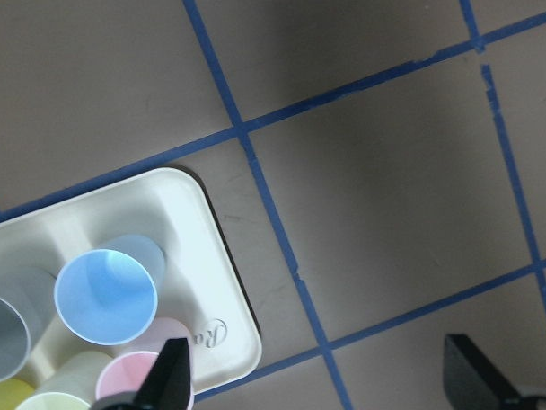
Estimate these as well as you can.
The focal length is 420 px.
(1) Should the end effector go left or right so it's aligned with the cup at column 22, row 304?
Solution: Should be left.
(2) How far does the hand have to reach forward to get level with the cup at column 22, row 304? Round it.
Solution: That'd be 0.17 m.
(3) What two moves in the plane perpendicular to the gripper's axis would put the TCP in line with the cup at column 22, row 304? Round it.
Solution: Move 0.22 m left and 0.05 m down.
